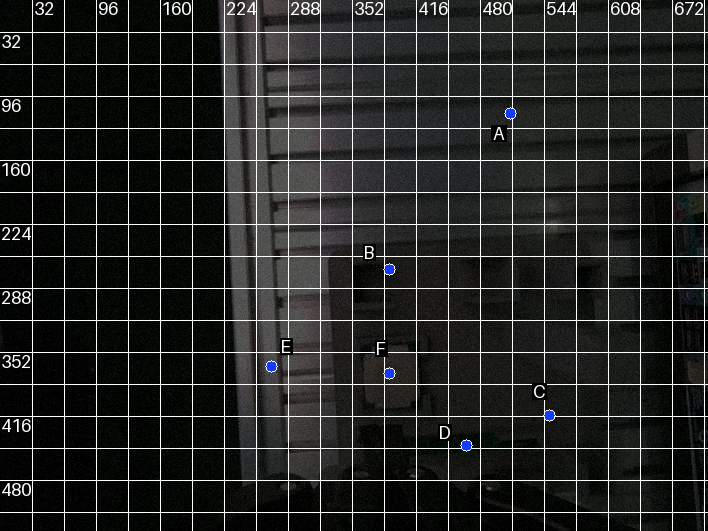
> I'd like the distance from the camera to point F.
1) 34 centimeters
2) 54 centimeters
1)
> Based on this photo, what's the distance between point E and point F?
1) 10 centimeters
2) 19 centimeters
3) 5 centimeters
1)
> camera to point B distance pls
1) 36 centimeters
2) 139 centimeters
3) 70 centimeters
1)
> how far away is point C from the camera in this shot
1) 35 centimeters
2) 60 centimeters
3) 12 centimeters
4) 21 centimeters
1)
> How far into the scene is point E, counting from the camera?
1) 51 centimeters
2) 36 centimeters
2)
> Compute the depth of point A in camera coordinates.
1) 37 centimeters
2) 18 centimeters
1)
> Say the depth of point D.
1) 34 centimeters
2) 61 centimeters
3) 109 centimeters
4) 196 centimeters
1)
